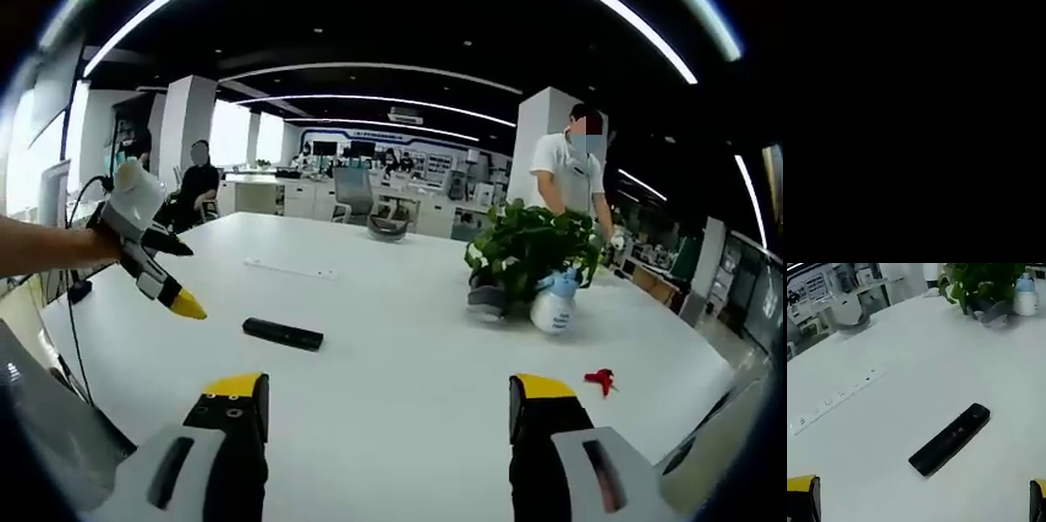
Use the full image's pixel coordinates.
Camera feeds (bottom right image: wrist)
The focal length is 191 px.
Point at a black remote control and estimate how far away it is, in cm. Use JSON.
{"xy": [949, 438], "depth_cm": 27.6}
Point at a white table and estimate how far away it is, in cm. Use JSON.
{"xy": [1034, 380], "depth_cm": 34.8}
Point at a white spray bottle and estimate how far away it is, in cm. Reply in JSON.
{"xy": [1026, 296], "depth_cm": 54.7}
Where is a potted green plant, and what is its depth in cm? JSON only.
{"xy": [987, 276], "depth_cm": 53.9}
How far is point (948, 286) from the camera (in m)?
0.63
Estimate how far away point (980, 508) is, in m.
0.20
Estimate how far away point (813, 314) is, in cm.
220.7
